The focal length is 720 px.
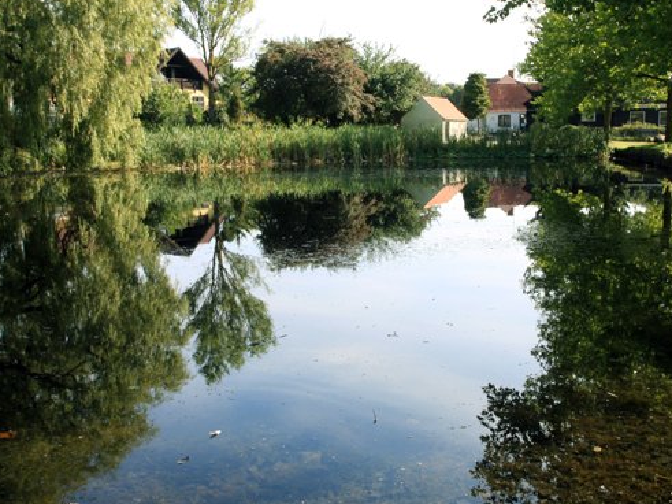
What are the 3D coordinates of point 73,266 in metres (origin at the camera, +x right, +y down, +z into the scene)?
(-4.20, 0.23, 11.64)

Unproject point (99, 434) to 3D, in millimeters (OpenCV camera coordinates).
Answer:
(-1736, 1340, 5354)

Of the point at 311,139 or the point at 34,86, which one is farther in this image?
the point at 311,139

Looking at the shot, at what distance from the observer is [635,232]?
13682 mm

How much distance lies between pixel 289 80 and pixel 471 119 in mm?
27768

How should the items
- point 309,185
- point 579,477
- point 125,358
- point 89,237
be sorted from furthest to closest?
point 309,185
point 89,237
point 125,358
point 579,477

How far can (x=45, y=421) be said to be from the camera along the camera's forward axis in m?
5.63

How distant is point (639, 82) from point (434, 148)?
40.2ft

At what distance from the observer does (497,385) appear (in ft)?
20.3

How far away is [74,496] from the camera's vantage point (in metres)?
4.39

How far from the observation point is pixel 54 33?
20617 mm

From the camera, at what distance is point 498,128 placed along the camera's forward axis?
237 feet

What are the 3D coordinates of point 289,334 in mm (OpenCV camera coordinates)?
(-512, 915, 7988)

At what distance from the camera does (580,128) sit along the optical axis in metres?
41.2

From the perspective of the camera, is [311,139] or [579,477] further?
[311,139]

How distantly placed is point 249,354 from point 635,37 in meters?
17.5

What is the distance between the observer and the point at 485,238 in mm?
14291

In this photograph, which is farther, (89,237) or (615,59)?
(615,59)

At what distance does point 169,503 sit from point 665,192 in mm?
20733

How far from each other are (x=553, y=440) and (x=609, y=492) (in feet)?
2.55

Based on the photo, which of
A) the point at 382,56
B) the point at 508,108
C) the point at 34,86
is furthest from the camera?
the point at 508,108

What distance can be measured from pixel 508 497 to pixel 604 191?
65.4ft

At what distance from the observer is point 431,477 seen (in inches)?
180
